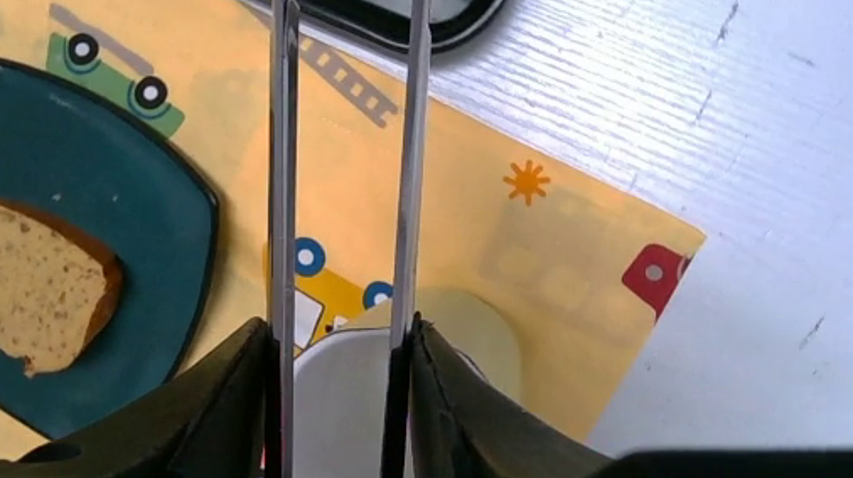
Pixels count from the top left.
Along the gripper's pointing direction, the dark teal square plate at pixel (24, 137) lies ahead of the fingertips by 19 cm.
The bread at pixel (32, 285) lies ahead of the gripper tips, along the gripper axis, by 12 cm.
Taken left-right from the claw, the dark teal square plate is located 18 cm to the left.
The lateral correction needed for the bread at pixel (32, 285) is to the left.
